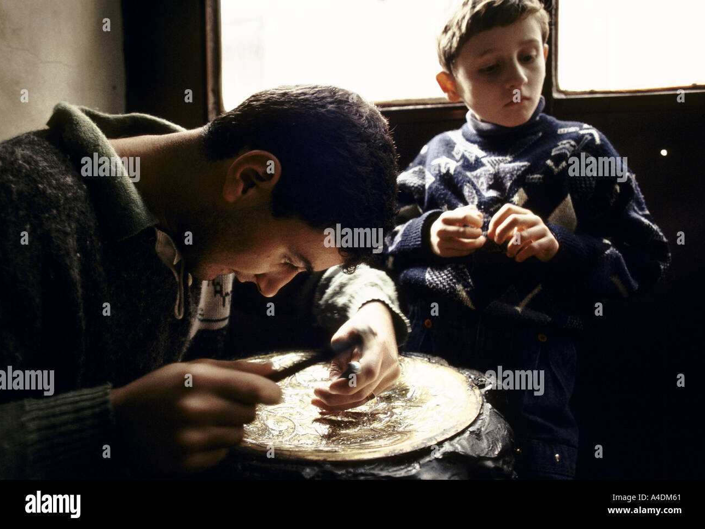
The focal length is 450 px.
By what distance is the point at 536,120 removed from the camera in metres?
1.04

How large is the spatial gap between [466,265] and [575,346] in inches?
13.2

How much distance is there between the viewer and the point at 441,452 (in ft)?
1.93

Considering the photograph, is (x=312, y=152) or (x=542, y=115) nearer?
(x=312, y=152)

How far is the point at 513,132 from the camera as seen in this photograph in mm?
1035

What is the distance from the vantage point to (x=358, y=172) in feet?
2.41

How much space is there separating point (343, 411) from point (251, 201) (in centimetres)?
38

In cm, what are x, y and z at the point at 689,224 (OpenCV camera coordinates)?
(85, -10, 113)

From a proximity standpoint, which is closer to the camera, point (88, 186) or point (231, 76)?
point (88, 186)

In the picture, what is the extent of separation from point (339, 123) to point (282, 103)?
0.34 feet

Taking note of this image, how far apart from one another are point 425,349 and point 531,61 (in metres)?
0.69

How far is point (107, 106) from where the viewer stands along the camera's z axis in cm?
121

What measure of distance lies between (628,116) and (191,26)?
3.93 feet

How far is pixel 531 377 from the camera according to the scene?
100 cm

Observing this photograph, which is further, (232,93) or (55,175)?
(232,93)

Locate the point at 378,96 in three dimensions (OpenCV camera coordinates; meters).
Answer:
(0.07, -0.44, 1.18)

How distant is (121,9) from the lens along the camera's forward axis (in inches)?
49.5

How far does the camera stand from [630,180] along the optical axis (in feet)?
3.18

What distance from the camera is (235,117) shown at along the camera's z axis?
774 millimetres

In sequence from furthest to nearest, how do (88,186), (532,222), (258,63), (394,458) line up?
(258,63) > (532,222) > (88,186) > (394,458)

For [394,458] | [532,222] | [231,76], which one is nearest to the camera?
[394,458]

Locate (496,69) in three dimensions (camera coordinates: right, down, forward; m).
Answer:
(0.31, -0.41, 0.95)

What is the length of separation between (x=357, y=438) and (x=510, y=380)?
505 millimetres
